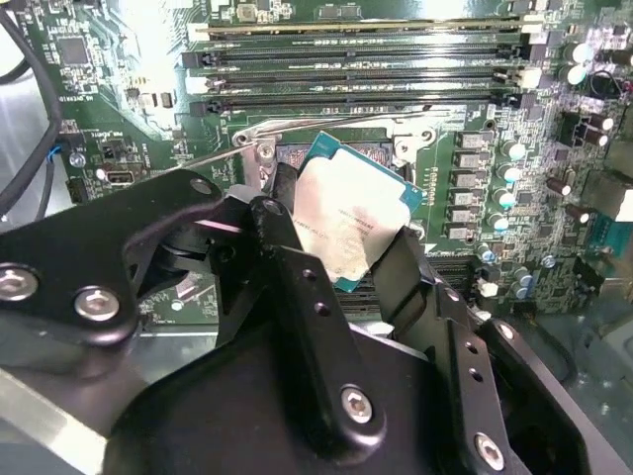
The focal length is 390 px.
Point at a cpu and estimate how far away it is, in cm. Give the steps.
Position in the image: (351, 223)
Edges: (296, 188), (389, 244)
Size in pixels = sqrt((389 - 296)^2 + (244 - 188)^2) = 109 px
Actual size: about 4.1 cm
Depth = focal length * actual size / size in pixels = 390 * 4.1 / 109 = 14.7 cm
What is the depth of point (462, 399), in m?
0.075
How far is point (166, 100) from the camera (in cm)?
19.3
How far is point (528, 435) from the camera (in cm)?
9.2
